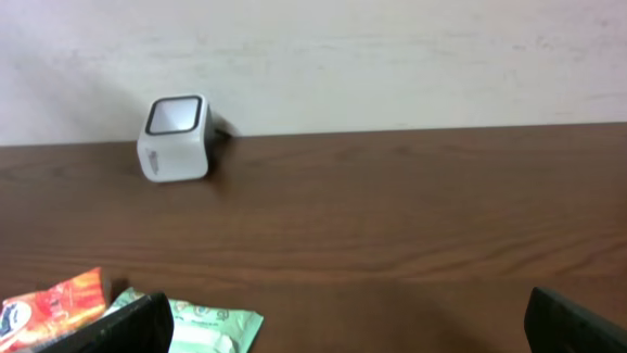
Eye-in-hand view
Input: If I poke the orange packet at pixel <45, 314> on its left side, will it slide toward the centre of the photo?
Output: Yes
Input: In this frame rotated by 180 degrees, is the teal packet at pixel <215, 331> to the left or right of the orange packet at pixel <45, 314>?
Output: Left
